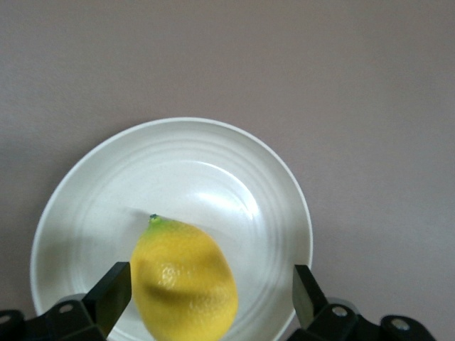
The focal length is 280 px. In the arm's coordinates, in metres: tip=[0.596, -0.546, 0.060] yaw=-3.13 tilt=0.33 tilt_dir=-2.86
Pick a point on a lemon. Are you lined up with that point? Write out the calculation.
Lemon: at (186, 280)
Going straight down, the gripper lands at: (212, 277)
Error right in the image ≈ -0.016 m
Error up in the image ≈ 0.002 m
Image right, in the arm's axes = (cos(yaw), sin(yaw)) = (cos(-3.13), sin(-3.13)) = (-1.000, -0.012)
Image up, in the arm's axes = (-sin(yaw), cos(yaw)) = (0.012, -1.000)
Move = error right · image right + error up · image up = -0.016 · (-1.000, -0.012) + 0.002 · (0.012, -1.000) = (0.016, -0.002) m
New position = tip + move = (0.596, -0.546) + (0.016, -0.002) = (0.612, -0.548) m
Length of the move = √(0.016² + (-0.002)²) = 0.016 m
Lined up (within 0.02 m)? 0.016 < 0.02, so yes
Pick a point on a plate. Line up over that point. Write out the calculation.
Plate: at (234, 170)
Going straight down, the gripper lands at: (212, 277)
Error right in the image ≈ 0.033 m
Error up in the image ≈ 0.064 m
Image right, in the arm's axes = (cos(yaw), sin(yaw)) = (cos(-3.13), sin(-3.13)) = (-1.000, -0.012)
Image up, in the arm's axes = (-sin(yaw), cos(yaw)) = (0.012, -1.000)
Move = error right · image right + error up · image up = 0.033 · (-1.000, -0.012) + 0.064 · (0.012, -1.000) = (-0.032, -0.064) m
New position = tip + move = (0.596, -0.546) + (-0.032, -0.064) = (0.564, -0.610) m
Length of the move = √((-0.032)² + (-0.064)²) = 0.072 m
Lined up before the move (within 0.02 m)? 0.072 ≥ 0.02, so no
